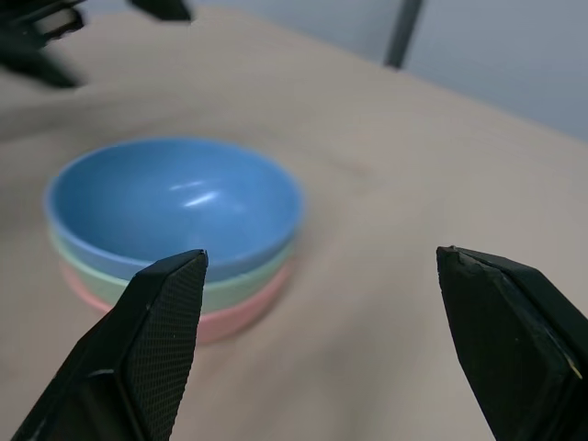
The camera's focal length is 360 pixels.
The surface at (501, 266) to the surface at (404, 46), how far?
87.4 centimetres
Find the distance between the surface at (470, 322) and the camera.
8.1 centimetres
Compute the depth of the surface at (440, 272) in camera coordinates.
9.9 centimetres
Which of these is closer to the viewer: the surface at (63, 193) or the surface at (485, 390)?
The surface at (485, 390)
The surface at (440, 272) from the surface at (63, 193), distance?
20.2 centimetres
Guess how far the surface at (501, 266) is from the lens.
7.5 centimetres
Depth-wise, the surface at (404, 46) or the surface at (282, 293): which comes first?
The surface at (282, 293)
